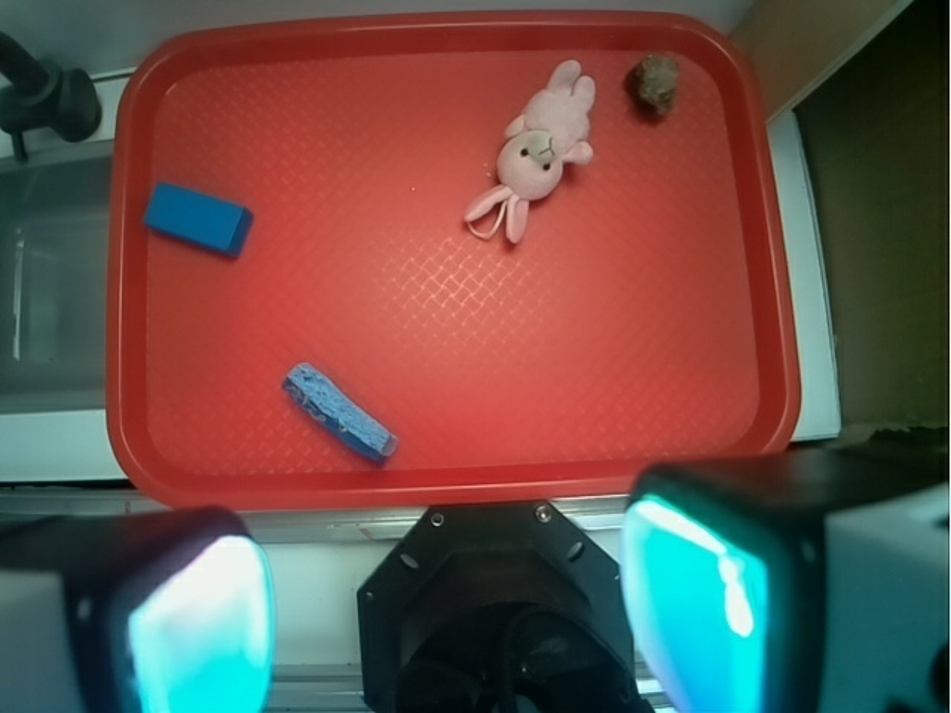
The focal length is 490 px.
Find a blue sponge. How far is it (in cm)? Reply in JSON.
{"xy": [339, 412], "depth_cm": 26.2}
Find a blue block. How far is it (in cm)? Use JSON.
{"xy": [198, 217], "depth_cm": 28.0}
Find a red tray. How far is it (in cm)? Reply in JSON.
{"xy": [446, 483], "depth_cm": 27.6}
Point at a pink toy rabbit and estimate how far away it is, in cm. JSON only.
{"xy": [537, 152], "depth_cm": 26.6}
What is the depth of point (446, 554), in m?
0.266
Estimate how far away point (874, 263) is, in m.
0.271
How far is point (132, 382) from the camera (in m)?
0.281
